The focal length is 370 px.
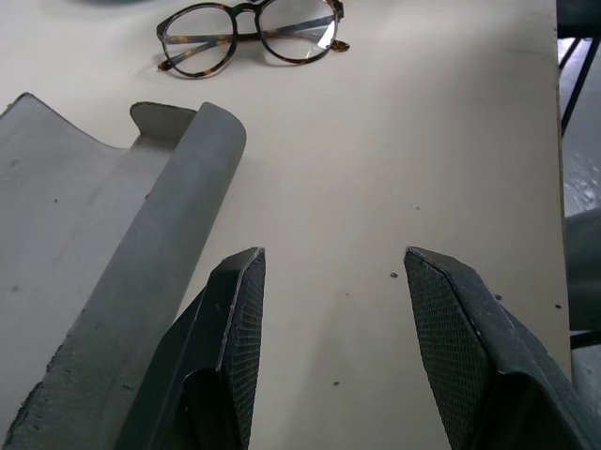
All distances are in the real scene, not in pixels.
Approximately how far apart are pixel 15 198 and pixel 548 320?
22.1 cm

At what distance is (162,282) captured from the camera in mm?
124

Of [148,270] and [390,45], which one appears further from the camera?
[390,45]

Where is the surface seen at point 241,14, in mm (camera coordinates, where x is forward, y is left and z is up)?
(274, 44, 159)

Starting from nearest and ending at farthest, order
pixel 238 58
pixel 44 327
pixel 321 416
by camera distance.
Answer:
pixel 321 416 < pixel 44 327 < pixel 238 58

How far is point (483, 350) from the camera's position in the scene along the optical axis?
0.201ft

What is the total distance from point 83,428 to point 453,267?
9.8cm

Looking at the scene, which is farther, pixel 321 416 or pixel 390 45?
pixel 390 45

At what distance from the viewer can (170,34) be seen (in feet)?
0.89

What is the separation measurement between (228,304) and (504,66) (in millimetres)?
213

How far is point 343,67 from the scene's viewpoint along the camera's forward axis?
8.71 inches

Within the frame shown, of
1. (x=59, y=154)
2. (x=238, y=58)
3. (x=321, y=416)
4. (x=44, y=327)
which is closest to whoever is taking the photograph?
(x=321, y=416)

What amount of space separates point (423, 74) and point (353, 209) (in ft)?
0.35

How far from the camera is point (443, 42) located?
0.23 metres

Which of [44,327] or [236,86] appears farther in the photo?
[236,86]

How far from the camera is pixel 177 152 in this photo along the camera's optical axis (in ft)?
0.47

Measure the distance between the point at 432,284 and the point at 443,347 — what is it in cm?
1.4

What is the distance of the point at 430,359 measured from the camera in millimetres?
85

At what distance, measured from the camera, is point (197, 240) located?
143 mm

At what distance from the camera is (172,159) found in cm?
14.1

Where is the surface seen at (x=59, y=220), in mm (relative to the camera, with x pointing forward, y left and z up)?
(172, 113, 3)

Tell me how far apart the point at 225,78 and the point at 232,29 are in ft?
0.20

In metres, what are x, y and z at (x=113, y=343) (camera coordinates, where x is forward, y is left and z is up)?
(0.104, 0.053, -0.033)
